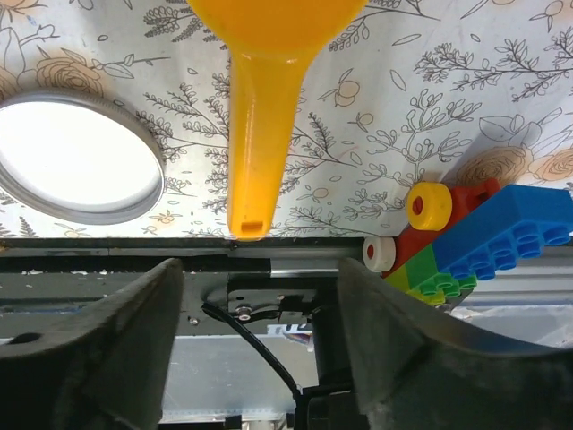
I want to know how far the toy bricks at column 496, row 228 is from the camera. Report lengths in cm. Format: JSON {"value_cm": 18.6}
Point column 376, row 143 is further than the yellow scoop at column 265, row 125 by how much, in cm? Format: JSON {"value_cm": 5.7}
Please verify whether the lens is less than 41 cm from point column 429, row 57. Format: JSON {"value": true}
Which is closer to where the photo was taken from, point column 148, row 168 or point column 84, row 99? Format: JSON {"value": "point column 84, row 99"}
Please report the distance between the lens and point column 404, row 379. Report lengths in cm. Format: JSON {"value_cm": 8.2}
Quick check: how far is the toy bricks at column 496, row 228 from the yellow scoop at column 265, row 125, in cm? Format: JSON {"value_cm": 11.9}
